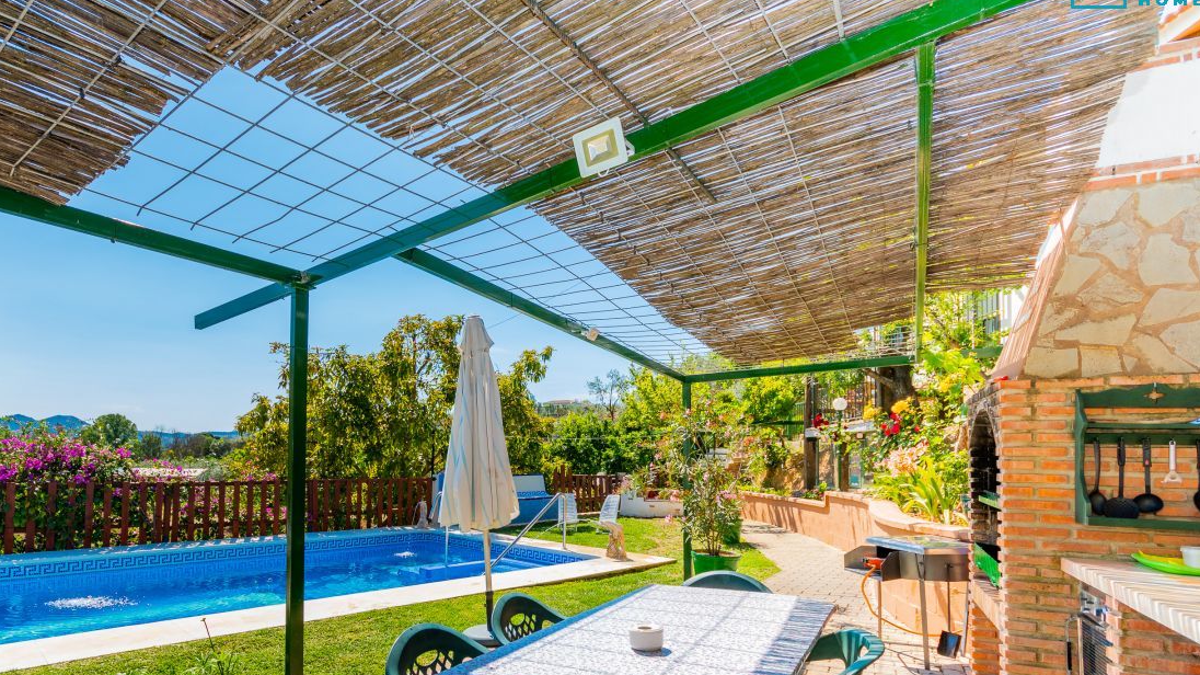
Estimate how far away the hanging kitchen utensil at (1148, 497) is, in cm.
319.5
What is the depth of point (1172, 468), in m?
3.154
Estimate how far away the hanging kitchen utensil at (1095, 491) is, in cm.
331.8
